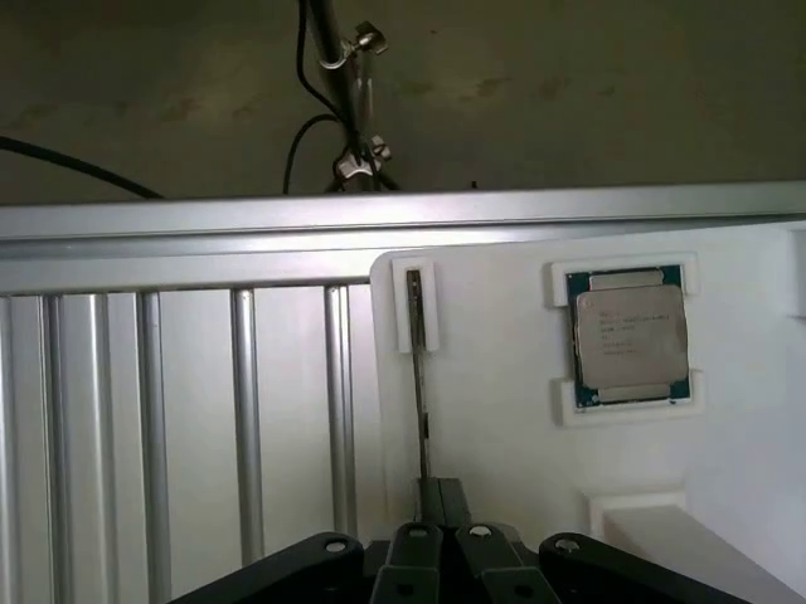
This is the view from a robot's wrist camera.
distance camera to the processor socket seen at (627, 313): 0.188 m
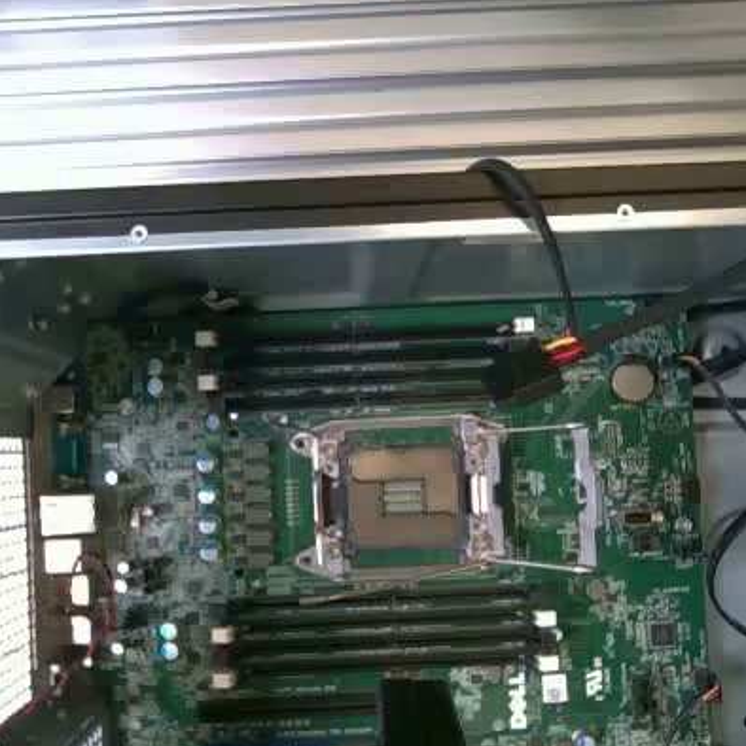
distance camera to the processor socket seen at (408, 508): 0.361 m
